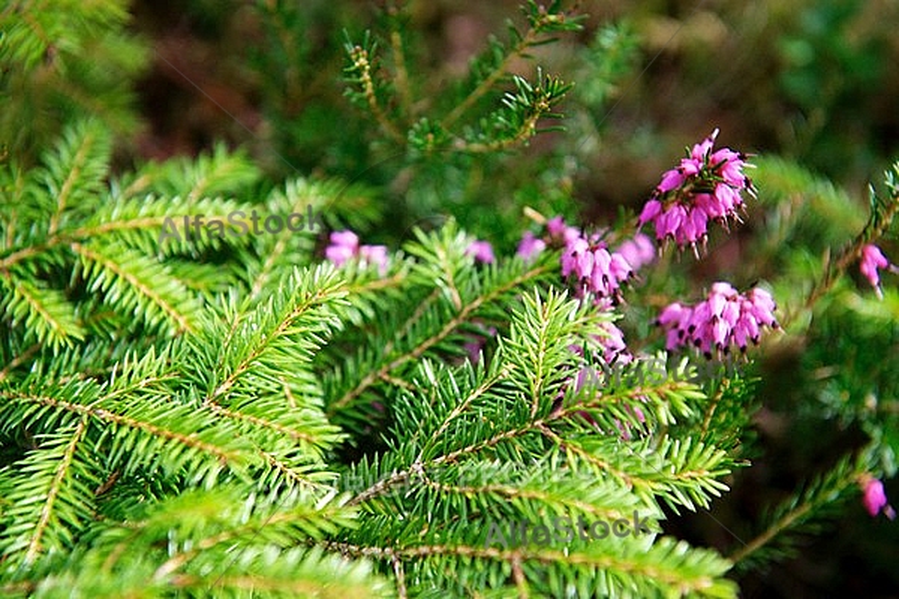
Q1. teleop here, will the heather sprig located at (698, 195) fit between the pads at 0.9 centimetres open?
A1. no

Q2. Please tell me the depth of the heather sprig located at (698, 195) as seen from the camera. Report lengths in cm. No need to be exact. Use a full sentence.
A2. Seen from the camera, the heather sprig located at (698, 195) lies at a depth of 33 centimetres.

Q3. I'm about to grab the heather blossom cluster located at (719, 319). How wide is it in cm? No need to be exact. Use a full sentence.
A3. The real width of the heather blossom cluster located at (719, 319) is roughly 2 centimetres.

Q4. What depth would a depth sensor at the camera report for the heather blossom cluster located at (719, 319) in cm? No need to be exact. Use a full sentence.
A4. The estimated depth of the heather blossom cluster located at (719, 319) from the camera is 33 centimetres.

Q5. Based on this photo, what's the distance between the heather blossom cluster located at (719, 319) and the heather sprig located at (698, 195) in cm? No need to be exact. Use a full sentence.
A5. The heather sprig located at (698, 195) lies at a distance from the heather blossom cluster located at (719, 319) of about 3 centimetres.

